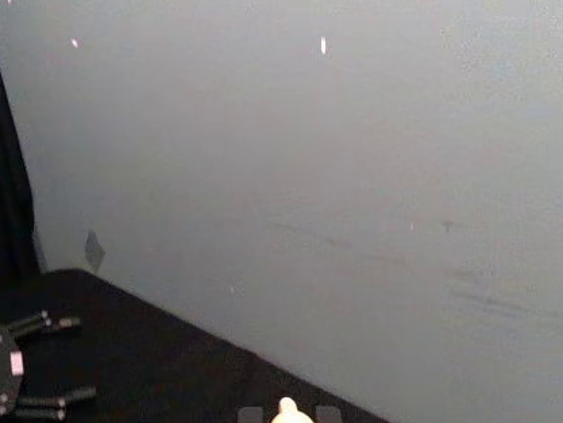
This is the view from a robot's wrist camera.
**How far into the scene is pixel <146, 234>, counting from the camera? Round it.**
The depth of pixel <146, 234> is 30 in.

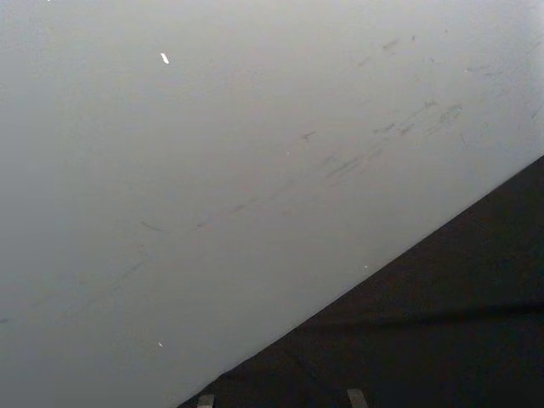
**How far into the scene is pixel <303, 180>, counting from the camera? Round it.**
The depth of pixel <303, 180> is 16 in.

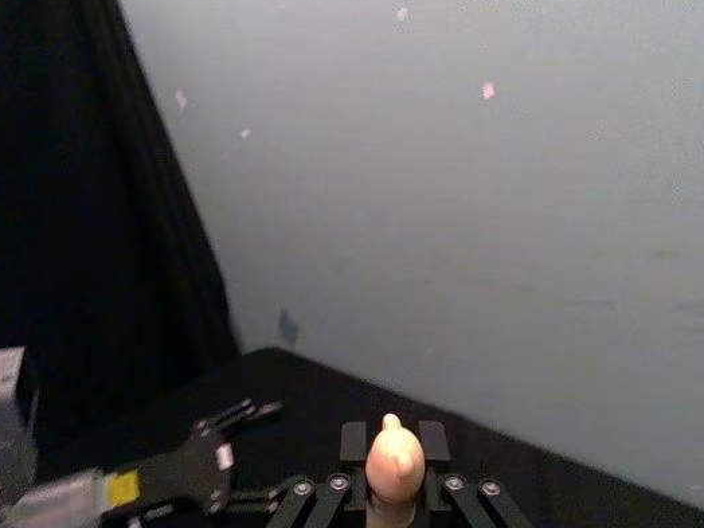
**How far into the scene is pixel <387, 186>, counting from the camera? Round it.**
The depth of pixel <387, 186> is 23 in.

